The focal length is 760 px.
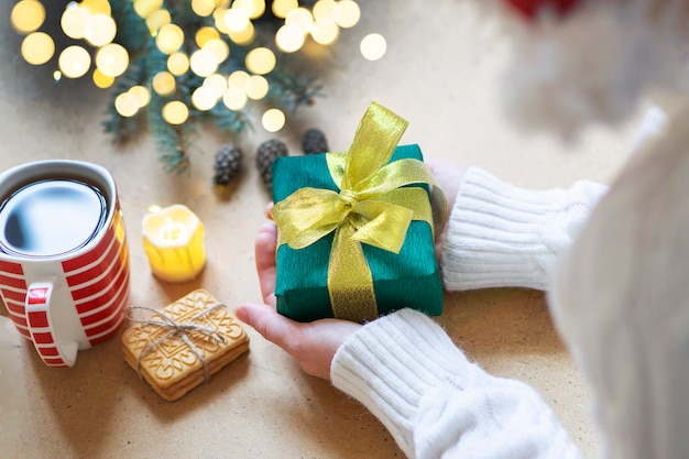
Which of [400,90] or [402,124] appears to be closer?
[402,124]

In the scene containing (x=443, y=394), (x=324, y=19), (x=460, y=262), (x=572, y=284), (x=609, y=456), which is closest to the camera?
(x=572, y=284)

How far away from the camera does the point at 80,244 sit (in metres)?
0.71

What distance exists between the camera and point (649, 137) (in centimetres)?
34

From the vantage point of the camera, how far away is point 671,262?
0.35m

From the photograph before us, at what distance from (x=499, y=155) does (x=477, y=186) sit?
0.48 ft

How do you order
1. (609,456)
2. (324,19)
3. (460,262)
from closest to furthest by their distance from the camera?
(609,456)
(460,262)
(324,19)

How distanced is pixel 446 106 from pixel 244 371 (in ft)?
1.47

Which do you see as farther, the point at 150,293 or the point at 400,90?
the point at 400,90

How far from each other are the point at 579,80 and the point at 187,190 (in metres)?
0.69

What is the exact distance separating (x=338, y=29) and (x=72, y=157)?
41 cm

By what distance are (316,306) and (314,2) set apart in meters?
0.47

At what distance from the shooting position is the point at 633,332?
0.37 meters

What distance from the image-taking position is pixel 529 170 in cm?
94

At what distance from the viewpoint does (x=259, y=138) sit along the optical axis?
98 centimetres

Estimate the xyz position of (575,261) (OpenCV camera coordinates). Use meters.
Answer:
(0.11, 0.02, 0.36)

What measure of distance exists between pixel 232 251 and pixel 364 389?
0.84 ft

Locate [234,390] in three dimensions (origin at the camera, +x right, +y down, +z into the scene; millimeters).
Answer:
(-111, 162, 770)

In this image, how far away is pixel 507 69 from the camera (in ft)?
1.03

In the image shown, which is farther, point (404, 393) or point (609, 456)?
point (404, 393)

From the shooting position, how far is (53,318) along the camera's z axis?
0.72 metres

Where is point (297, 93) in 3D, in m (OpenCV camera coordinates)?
(-0.06, -0.17, 0.97)

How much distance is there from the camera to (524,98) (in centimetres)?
31
